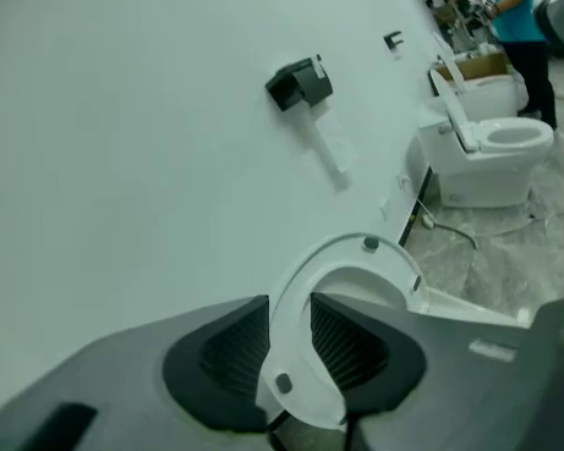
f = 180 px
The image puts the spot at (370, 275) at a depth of 323 mm.
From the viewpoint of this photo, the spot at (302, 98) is 444 mm away.
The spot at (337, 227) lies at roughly 685 mm from the camera.
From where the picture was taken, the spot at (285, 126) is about 516 mm away.
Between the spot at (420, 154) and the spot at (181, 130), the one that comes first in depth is the spot at (181, 130).
